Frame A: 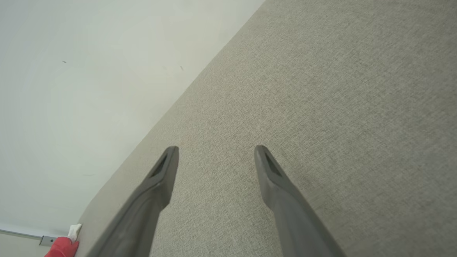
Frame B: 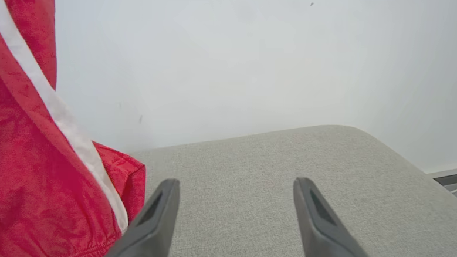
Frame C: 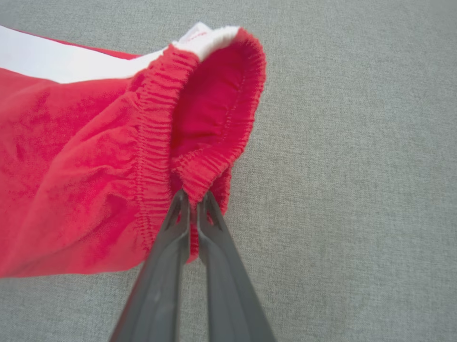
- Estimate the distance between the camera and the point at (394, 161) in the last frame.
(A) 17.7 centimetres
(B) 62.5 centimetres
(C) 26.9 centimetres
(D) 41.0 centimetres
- A
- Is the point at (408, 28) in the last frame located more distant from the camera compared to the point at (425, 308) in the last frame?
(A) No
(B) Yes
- B
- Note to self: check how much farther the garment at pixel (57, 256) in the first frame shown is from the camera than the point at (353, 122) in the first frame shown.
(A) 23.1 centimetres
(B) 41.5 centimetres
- A
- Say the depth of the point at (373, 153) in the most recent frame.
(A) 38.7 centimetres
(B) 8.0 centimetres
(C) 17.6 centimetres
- C
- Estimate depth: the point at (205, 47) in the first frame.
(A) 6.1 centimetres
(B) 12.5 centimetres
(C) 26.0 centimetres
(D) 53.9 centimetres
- D
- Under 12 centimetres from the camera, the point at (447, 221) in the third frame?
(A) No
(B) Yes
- A
